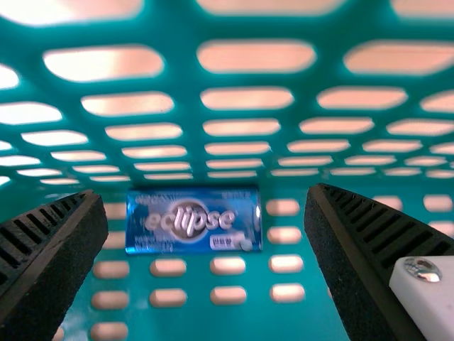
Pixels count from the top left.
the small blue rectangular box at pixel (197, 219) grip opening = 35 millimetres.
